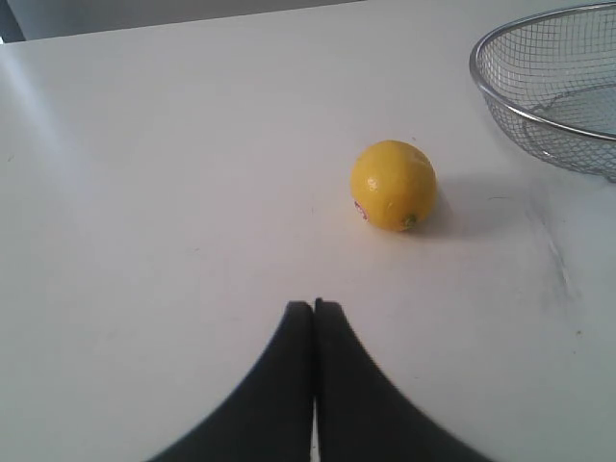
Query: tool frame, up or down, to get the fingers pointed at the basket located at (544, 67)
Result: The gripper should go up.
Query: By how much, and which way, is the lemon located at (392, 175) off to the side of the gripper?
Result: It's 5.1cm right.
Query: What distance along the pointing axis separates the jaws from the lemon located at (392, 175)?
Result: Something like 17.9cm.
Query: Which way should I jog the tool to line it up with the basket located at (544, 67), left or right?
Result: Right!
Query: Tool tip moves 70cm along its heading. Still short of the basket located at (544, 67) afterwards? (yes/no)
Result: No
